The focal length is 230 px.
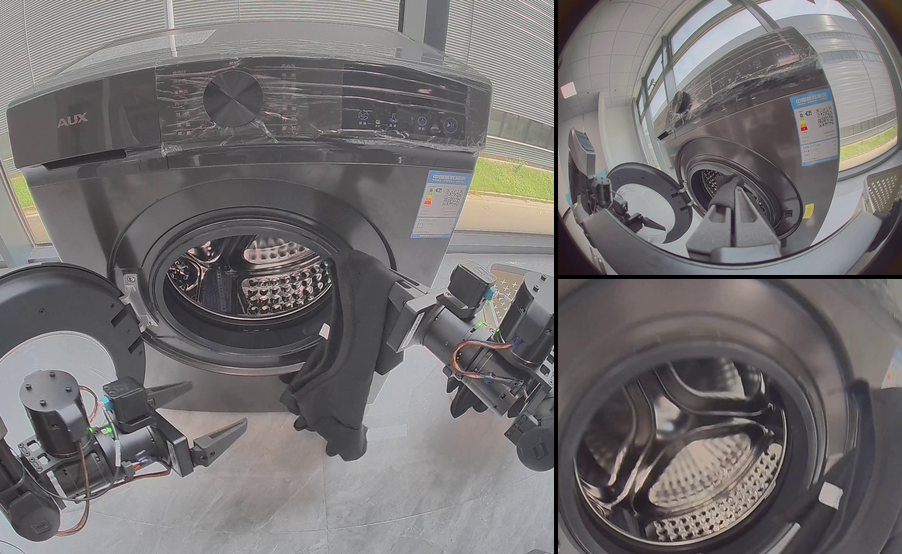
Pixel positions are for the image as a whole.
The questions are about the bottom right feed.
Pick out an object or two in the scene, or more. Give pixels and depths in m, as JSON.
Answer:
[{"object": "drum", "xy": [683, 457], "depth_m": 0.561}]

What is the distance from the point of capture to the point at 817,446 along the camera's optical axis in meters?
0.31

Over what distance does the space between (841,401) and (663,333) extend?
232 mm

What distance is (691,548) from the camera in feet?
1.12

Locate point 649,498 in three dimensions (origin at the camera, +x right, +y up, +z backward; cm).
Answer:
(-20.2, -18.5, -54.8)

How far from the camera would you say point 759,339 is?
24.1 cm

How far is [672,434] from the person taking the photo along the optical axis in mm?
520

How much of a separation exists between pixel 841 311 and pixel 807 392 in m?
0.10

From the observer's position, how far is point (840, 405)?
0.993ft

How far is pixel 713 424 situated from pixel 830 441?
0.990ft

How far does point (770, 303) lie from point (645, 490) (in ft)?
1.57

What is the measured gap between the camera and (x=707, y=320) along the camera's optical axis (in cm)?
21.9

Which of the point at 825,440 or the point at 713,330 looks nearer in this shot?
the point at 713,330

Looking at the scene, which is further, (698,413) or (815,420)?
(698,413)

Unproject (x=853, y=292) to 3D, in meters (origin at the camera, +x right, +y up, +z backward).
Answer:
(0.129, 0.156, -0.245)

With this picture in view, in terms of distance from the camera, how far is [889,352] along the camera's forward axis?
30.0 centimetres

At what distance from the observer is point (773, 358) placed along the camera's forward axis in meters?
0.25

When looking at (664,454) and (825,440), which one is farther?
(664,454)
